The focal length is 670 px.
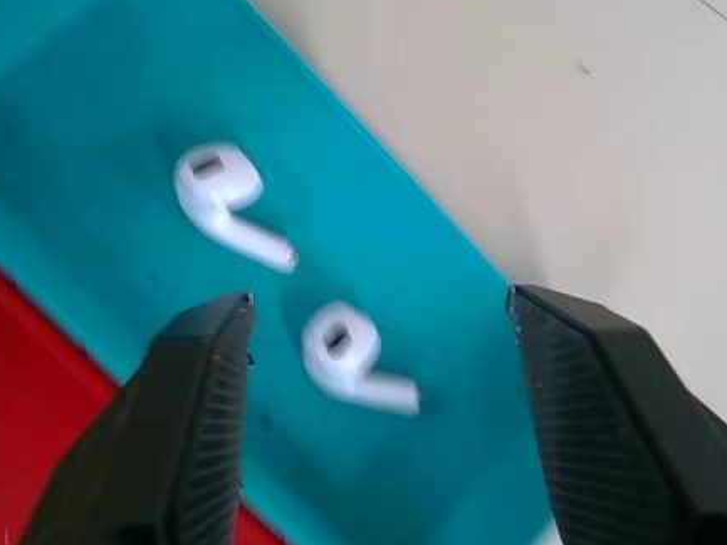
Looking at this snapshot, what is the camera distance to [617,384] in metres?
0.070

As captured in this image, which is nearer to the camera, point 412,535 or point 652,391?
point 652,391

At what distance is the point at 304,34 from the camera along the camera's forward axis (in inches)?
8.60

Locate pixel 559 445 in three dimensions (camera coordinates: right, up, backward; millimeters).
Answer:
(25, -22, -85)

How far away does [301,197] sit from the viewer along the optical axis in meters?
0.218

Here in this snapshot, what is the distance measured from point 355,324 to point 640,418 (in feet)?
0.493

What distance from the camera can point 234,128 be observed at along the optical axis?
0.698 feet

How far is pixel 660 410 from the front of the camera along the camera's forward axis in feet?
0.223

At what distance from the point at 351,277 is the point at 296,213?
2.8 centimetres

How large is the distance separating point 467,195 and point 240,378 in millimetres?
159

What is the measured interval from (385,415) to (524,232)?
8.1 centimetres

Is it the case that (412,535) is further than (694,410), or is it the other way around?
(412,535)

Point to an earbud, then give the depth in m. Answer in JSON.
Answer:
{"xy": [350, 356], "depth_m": 0.209}

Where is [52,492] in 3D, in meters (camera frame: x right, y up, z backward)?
(-0.031, -0.022, -0.065)

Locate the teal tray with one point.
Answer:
[19,104]

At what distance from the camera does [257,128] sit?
215mm

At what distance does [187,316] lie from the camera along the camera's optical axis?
0.096 m

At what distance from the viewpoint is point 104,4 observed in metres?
0.200
